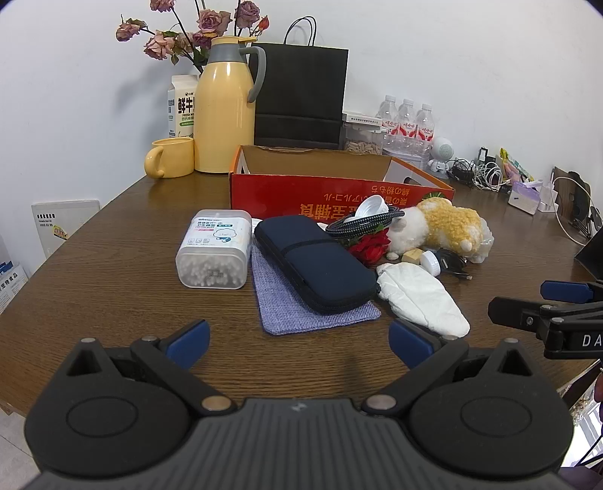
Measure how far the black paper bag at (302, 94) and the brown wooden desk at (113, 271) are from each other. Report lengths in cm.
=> 60.9 cm
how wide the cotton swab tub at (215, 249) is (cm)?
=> 6.3 cm
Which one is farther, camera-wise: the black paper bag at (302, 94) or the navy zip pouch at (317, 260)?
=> the black paper bag
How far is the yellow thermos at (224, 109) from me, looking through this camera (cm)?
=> 51.5 cm
